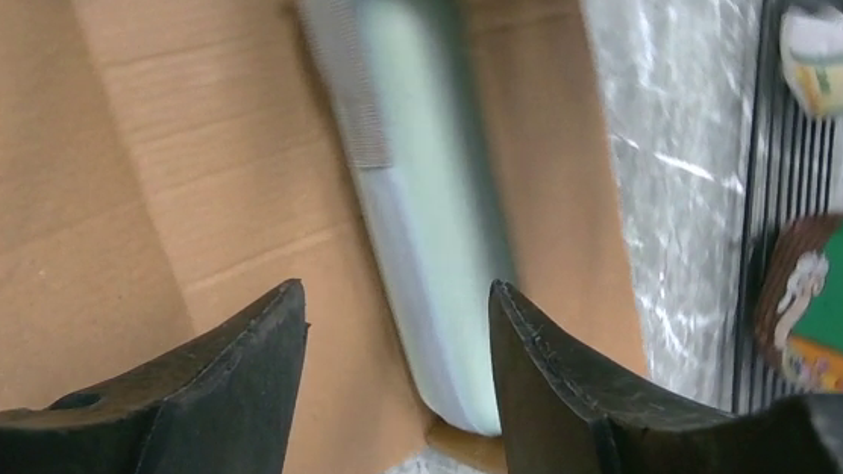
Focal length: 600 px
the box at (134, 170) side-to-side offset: left by 3.5 inches
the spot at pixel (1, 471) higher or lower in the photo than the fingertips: lower
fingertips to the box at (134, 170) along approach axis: 2.2 inches
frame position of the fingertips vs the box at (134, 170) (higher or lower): lower
